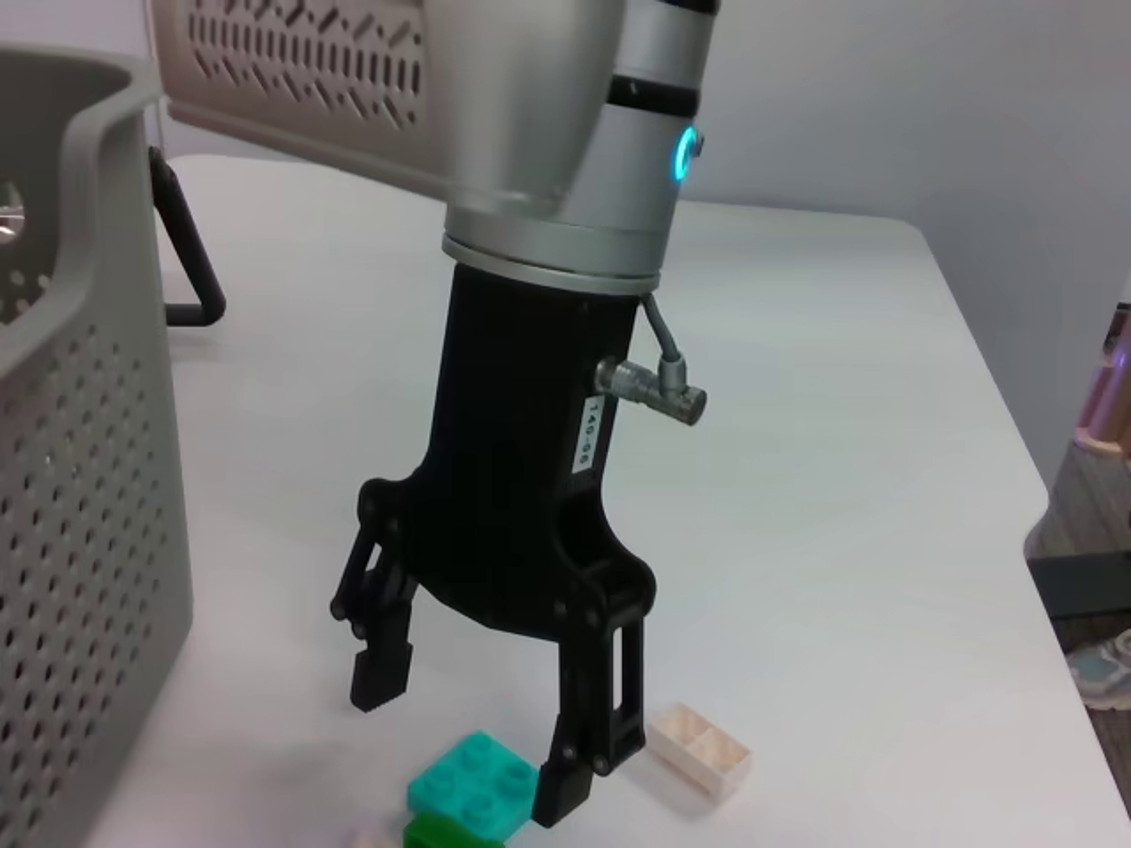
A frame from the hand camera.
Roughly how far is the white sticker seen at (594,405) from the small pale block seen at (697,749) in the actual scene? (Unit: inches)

around 5.5 inches

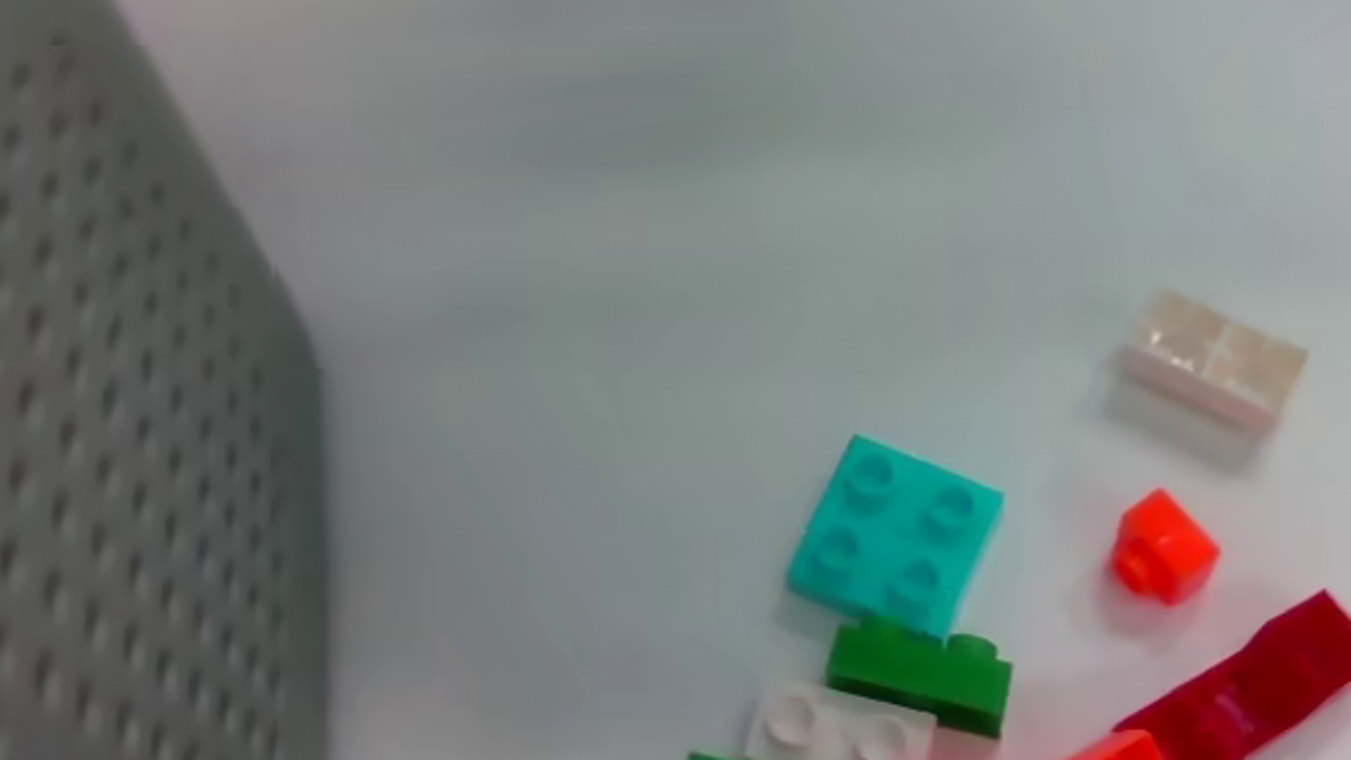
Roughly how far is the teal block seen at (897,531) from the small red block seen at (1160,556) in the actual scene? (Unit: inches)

around 1.8 inches

